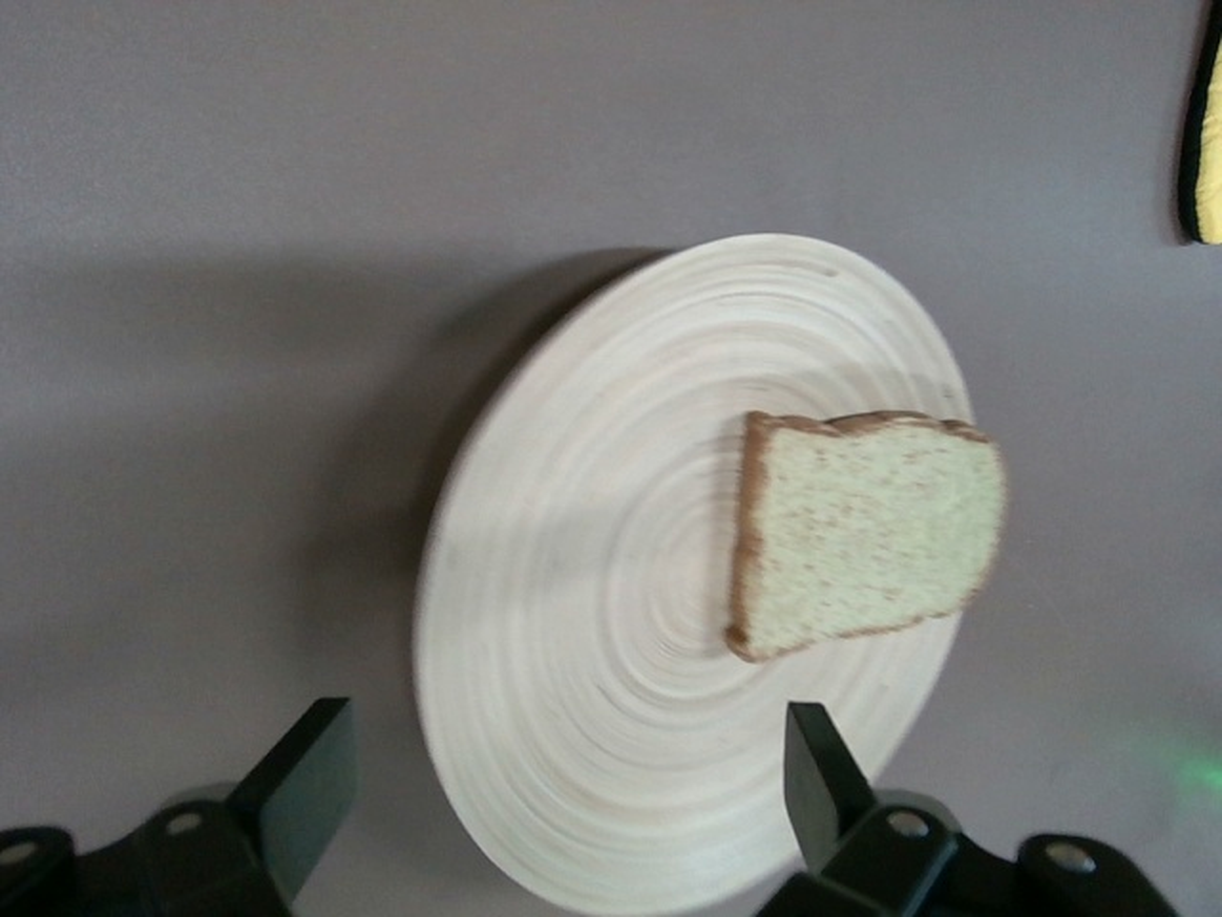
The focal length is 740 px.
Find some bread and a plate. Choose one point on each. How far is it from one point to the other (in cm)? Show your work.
Bread: pixel (871, 514), depth ≈ 35.0 cm
Plate: pixel (604, 744), depth ≈ 32.7 cm
Offset in the image plane ≈ 16.1 cm
Depth offset = 35.0 - 32.7 = 2.3 cm
Straight-line distance = √(offset in the image plane² + depth offset²) = √(16.1² + 2.3²) = 16.3 cm
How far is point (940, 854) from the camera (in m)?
0.098
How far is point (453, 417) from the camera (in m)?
0.282
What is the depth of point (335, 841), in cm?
29.1
